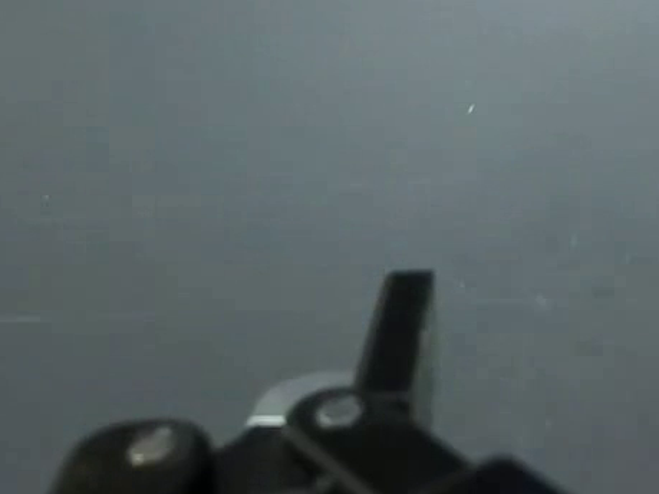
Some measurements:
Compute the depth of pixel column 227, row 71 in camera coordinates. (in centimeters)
Close to 55.9cm.
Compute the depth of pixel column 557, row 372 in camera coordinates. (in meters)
Looks like 0.548m.
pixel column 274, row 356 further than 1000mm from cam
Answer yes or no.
No
